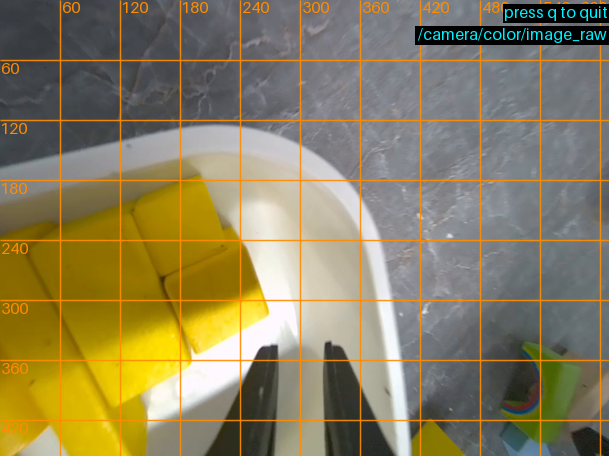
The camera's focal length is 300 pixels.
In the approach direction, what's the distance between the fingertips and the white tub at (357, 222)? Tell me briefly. 13 millimeters or so.
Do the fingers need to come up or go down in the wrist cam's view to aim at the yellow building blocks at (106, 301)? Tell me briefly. Up.
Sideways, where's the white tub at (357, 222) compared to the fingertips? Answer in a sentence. My estimate is 17 millimeters right.
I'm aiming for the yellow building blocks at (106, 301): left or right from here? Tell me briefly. Left, judging by the image.
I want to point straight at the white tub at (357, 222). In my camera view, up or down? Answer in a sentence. The answer is up.
